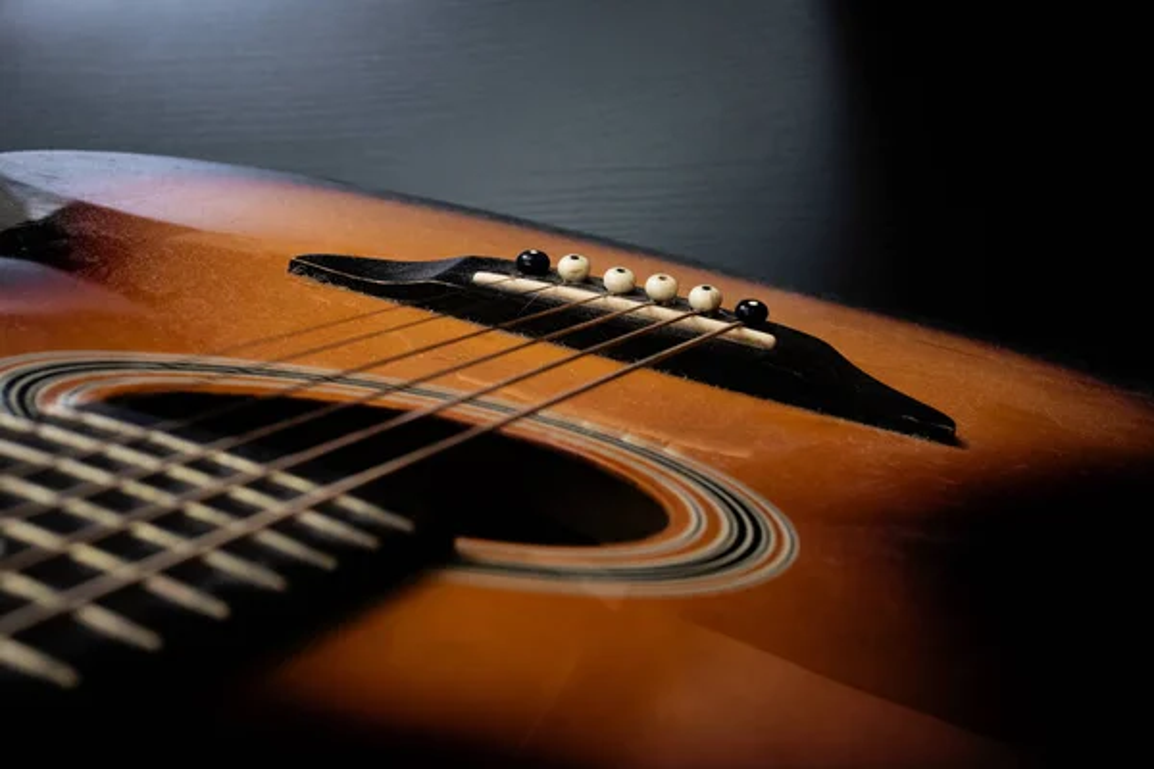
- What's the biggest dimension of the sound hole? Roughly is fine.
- My estimate is 4 inches.
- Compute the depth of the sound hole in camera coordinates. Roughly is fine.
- It's about 12 inches away.
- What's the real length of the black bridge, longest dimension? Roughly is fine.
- It measures roughly 5 inches.
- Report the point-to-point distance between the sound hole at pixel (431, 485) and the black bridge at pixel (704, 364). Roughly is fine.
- Best guess: 3 inches.
